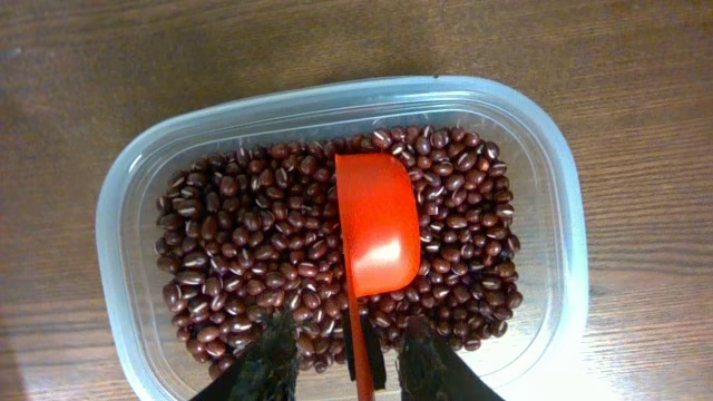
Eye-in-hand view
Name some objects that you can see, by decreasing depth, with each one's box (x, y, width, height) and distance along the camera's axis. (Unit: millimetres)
dark red bean: [431, 257, 20, 17]; 148 mm
dark red bean: [431, 162, 24, 15]; 143 mm
dark red bean: [485, 291, 20, 15]; 143 mm
dark red bean: [486, 241, 15, 15]; 142 mm
dark red bean: [293, 306, 19, 16]; 142 mm
dark red bean: [506, 291, 16, 19]; 142 mm
dark red bean: [297, 262, 22, 15]; 141 mm
dark red bean: [455, 151, 22, 21]; 139 mm
dark red bean: [246, 280, 19, 16]; 137 mm
dark red bean: [196, 325, 23, 18]; 136 mm
dark red bean: [157, 256, 23, 18]; 134 mm
dark red bean: [203, 276, 20, 21]; 134 mm
dark red bean: [163, 283, 19, 22]; 134 mm
dark red bean: [176, 270, 29, 15]; 134 mm
clear plastic container: [96, 77, 492, 323]; 117 mm

